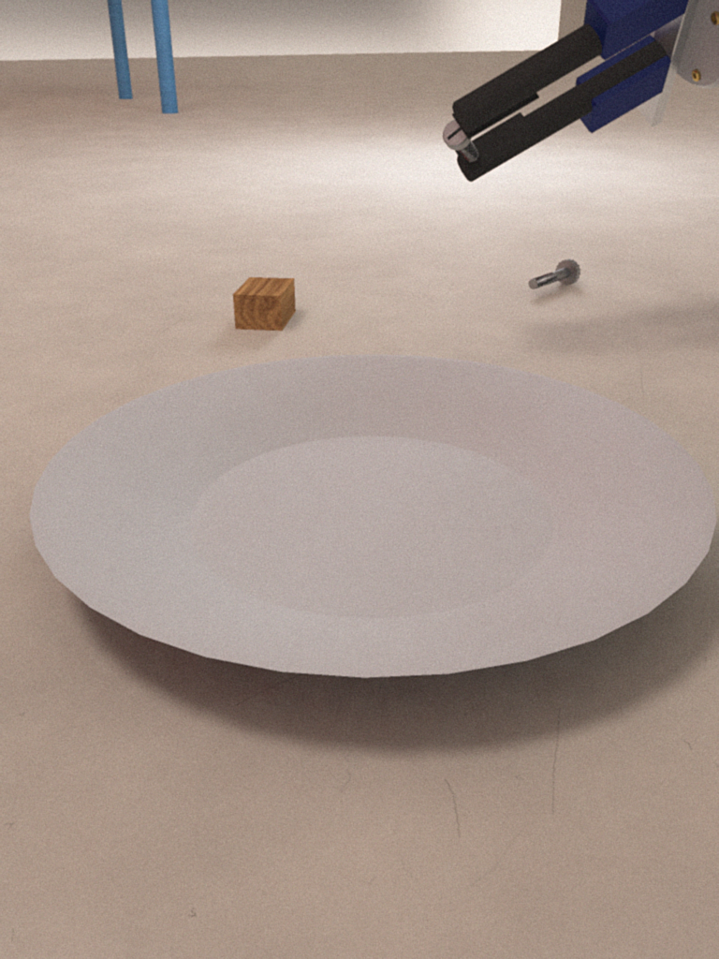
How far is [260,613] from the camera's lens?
0.687ft

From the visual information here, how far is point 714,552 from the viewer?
0.248 m

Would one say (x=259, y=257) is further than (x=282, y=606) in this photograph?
Yes

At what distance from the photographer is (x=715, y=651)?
209 mm

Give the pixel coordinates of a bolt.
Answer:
[562,274]

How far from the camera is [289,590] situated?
0.739ft

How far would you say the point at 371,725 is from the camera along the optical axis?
18.7cm

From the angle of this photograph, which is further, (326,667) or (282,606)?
(282,606)

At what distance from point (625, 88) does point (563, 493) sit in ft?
0.676

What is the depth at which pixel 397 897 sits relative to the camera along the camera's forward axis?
150mm

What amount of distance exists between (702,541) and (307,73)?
2868 mm

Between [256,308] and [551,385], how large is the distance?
174 mm

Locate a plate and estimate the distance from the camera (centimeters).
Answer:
(373,515), 26.0 centimeters

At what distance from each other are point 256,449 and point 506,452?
8.5 centimetres

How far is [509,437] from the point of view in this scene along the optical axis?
0.298m

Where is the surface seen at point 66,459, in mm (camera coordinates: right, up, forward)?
(-87, 6, 259)

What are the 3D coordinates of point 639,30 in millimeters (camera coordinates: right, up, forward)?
(108, 173, 337)

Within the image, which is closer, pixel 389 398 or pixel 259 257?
pixel 389 398

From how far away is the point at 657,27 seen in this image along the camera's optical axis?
0.342 m
